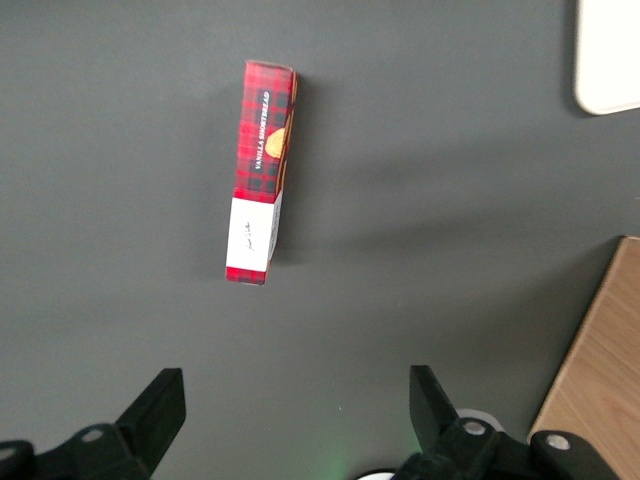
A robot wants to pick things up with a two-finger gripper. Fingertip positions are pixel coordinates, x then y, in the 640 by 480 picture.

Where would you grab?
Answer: [[230, 172], [290, 183]]

